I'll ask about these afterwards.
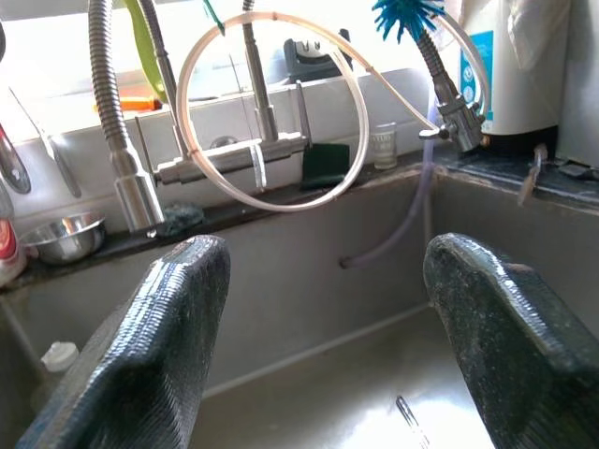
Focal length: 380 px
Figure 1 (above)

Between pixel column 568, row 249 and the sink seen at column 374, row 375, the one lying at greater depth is the sink seen at column 374, row 375.
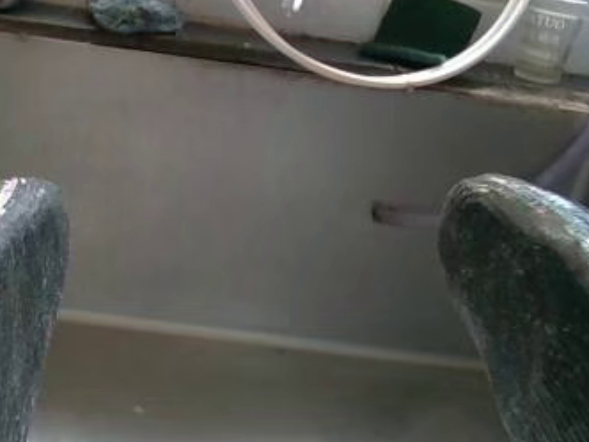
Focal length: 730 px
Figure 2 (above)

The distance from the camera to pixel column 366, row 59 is four hundred ninety-seven millimetres.
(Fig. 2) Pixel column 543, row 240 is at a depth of eighty-one millimetres.
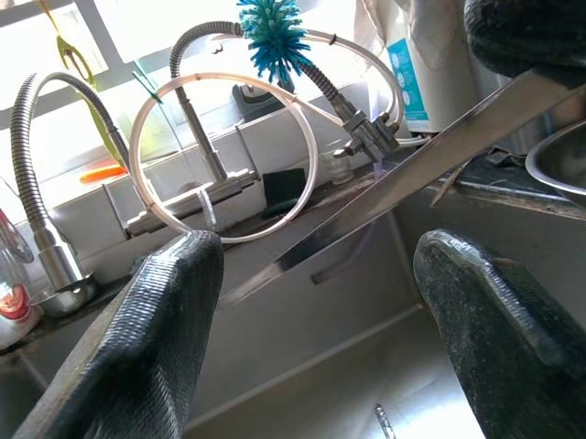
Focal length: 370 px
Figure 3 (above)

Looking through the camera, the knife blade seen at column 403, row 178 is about one hundred two millimetres away.
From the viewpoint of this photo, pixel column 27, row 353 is four hundred fifty-five millimetres away.
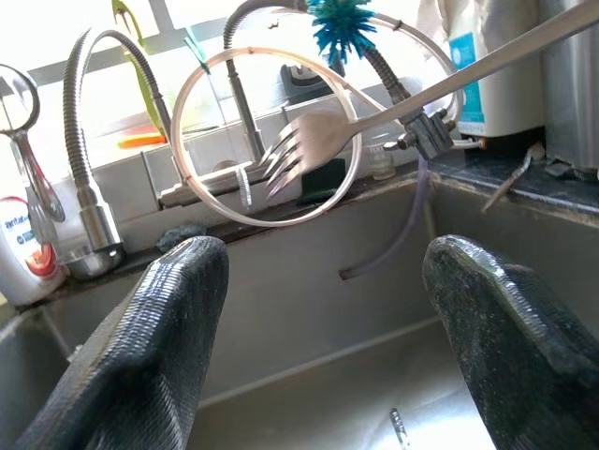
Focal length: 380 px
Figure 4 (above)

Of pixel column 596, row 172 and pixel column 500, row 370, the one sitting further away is pixel column 596, row 172.
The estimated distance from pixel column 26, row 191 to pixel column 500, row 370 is five hundred sixty-one millimetres.
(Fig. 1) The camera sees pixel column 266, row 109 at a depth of four hundred thirty-four millimetres.
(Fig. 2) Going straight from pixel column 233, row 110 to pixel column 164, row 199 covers eighty-five millimetres.
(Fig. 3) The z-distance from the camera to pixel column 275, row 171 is five hundred forty-two millimetres.
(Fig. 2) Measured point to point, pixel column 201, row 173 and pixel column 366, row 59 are one hundred forty-two millimetres apart.
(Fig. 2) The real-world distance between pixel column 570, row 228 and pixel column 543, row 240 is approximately three millimetres.
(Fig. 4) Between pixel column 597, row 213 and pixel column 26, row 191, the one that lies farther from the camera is pixel column 26, row 191.
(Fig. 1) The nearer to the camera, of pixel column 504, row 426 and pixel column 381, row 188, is pixel column 504, row 426.
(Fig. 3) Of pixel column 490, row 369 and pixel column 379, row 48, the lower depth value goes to pixel column 490, row 369.
